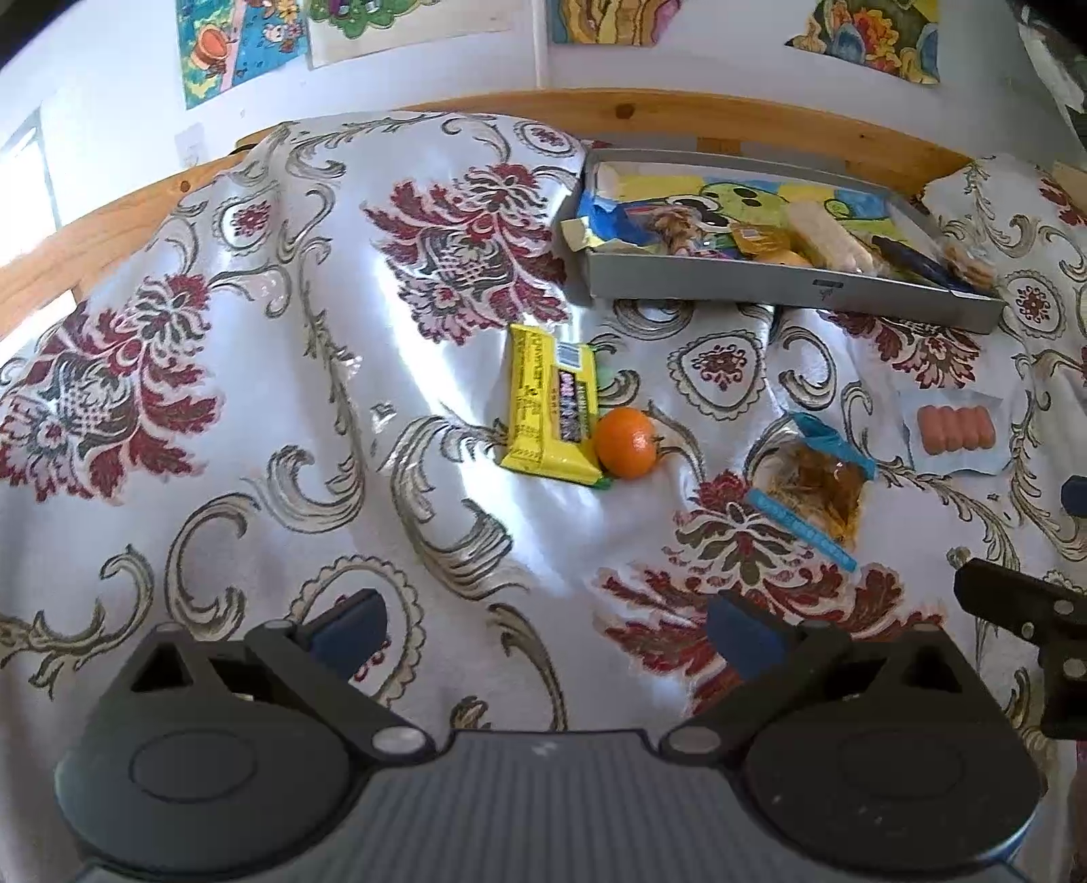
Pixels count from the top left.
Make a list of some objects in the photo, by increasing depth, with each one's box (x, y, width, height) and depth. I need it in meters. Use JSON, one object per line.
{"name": "clear plastic food package", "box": [748, 413, 128, 159], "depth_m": 0.248}
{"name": "orange fruit", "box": [593, 407, 65, 72], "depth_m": 0.256}
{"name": "sausage pack", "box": [899, 388, 111, 87], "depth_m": 0.257}
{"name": "yellow snack package", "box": [501, 325, 102, 161], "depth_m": 0.271}
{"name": "gray tray", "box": [581, 149, 423, 185], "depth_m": 0.315}
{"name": "clear plastic food package", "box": [783, 201, 93, 75], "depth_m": 0.316}
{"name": "yellow snack package", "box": [729, 221, 63, 37], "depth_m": 0.358}
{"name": "colorful drawing", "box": [601, 168, 307, 91], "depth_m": 0.426}

